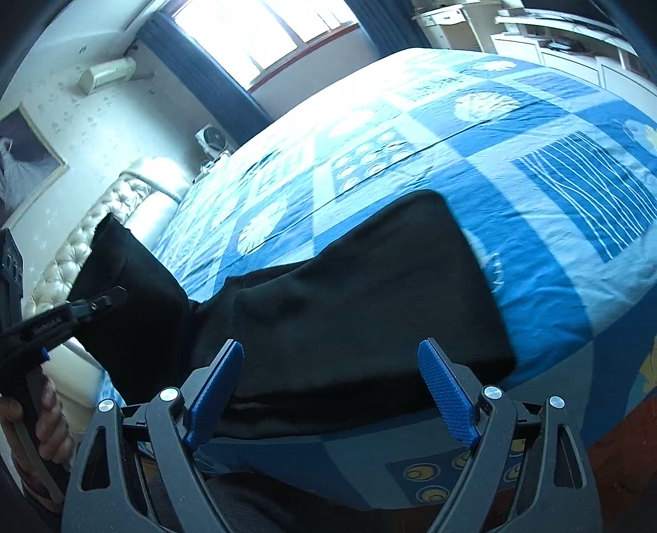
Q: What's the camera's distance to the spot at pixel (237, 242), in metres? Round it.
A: 0.47 m.
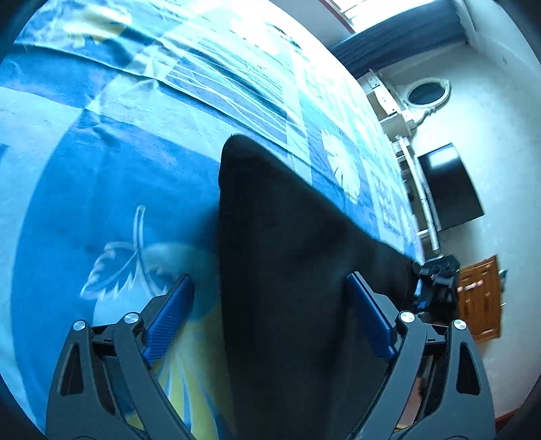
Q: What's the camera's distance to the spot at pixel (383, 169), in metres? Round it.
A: 0.59 m.
